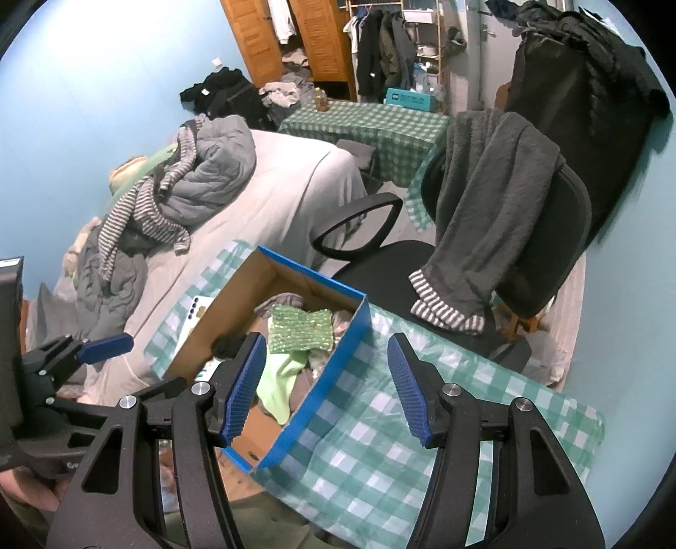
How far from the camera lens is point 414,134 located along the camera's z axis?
1.289m

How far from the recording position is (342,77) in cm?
183.7

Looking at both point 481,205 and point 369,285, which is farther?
point 369,285

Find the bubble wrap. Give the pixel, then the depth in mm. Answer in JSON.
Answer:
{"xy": [302, 330], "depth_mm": 404}

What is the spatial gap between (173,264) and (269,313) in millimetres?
836

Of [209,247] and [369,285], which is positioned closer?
[369,285]

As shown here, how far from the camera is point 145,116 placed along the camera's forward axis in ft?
4.540

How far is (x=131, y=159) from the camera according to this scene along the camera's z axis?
4.368 ft

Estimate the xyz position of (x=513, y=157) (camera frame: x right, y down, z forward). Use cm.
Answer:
(37.9, -23.6, 39.2)

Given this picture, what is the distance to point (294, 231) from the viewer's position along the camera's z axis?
1.115 meters

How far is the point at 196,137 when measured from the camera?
1.101m

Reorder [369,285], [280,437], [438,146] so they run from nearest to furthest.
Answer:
[280,437] → [369,285] → [438,146]

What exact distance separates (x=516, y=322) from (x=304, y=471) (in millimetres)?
812

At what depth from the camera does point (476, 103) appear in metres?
1.914

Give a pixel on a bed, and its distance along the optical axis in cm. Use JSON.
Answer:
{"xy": [275, 199], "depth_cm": 107.6}

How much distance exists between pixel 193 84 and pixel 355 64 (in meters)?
1.367

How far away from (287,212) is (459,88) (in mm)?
1991

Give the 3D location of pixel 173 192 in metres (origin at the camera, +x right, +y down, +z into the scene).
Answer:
(-0.707, -0.372, 1.010)

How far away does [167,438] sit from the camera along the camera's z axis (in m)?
0.069
